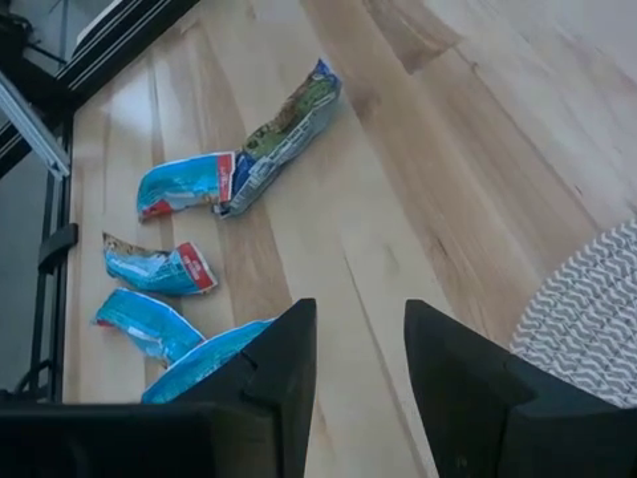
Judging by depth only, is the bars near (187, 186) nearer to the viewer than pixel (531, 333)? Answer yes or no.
No
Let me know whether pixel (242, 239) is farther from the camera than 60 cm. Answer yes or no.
No
